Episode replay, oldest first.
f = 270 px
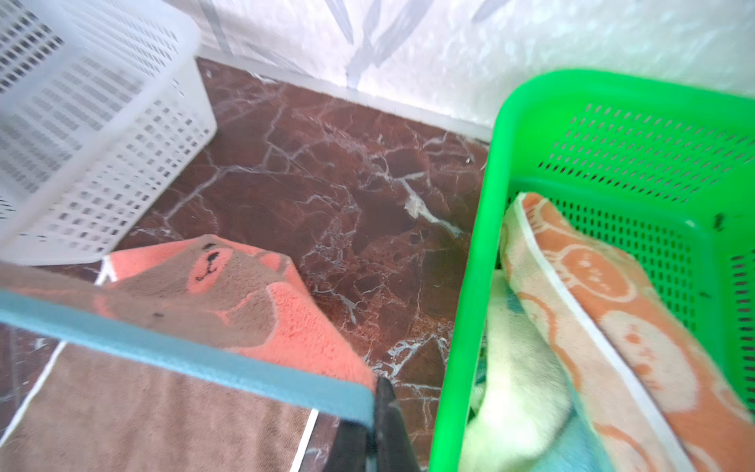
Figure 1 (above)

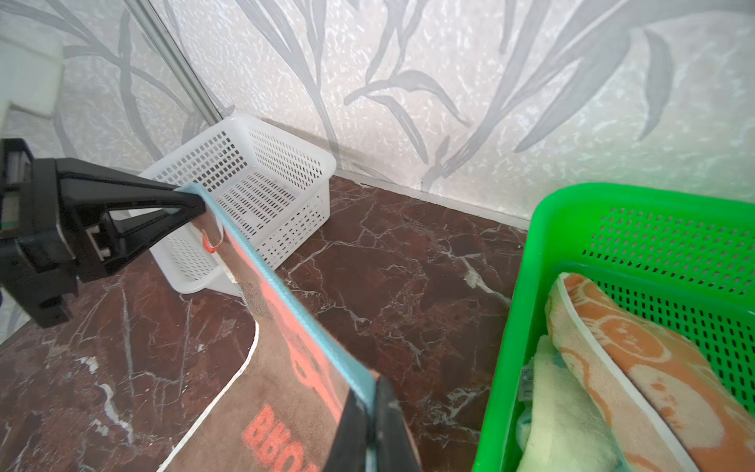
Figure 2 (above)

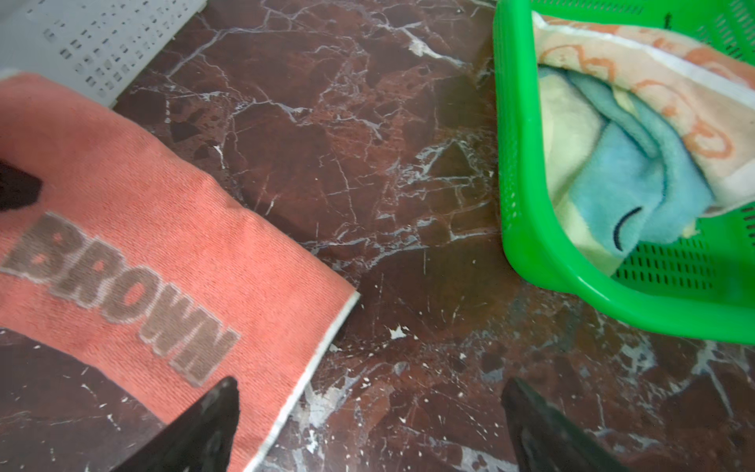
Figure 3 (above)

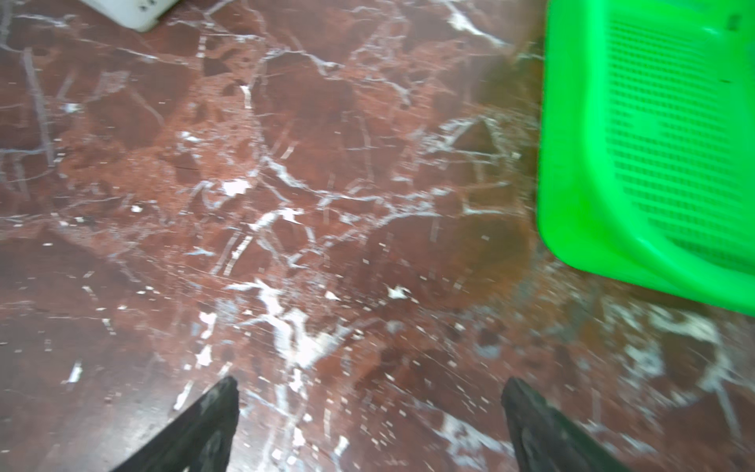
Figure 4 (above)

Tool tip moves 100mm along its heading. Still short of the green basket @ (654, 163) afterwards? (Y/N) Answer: Y.
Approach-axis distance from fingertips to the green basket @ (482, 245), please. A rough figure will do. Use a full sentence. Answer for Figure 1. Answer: Projected onto the approach axis, the distance from the fingertips to the green basket @ (482, 245) comes to 87mm.
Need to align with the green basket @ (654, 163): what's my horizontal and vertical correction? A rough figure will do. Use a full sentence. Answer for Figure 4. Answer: To face the green basket @ (654, 163) head-on, the hand should translate 262mm right and 35mm up.
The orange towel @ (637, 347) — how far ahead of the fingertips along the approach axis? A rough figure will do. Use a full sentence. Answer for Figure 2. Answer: Counting only the direction the gripper points, the orange towel @ (637, 347) is ahead of the jaw tips by 91mm.
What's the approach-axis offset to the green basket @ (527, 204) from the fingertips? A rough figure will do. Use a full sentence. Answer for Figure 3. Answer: Only counting the approach direction, the green basket @ (527, 204) is forward of the fingertip plane by 70mm.
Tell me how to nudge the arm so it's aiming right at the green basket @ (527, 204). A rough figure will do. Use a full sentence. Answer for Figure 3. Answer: The gripper is lined up with the green basket @ (527, 204) once it moves 86mm right and 39mm up.
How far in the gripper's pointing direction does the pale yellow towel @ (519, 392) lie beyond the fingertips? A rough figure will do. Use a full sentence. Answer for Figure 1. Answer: The approach depth from the fingertips to the pale yellow towel @ (519, 392) is about 53mm.
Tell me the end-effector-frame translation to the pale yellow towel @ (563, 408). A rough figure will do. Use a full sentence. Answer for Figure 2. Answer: Relative to the gripper's fingertips, the pale yellow towel @ (563, 408) is positioned 162mm right, 126mm down and 71mm forward.
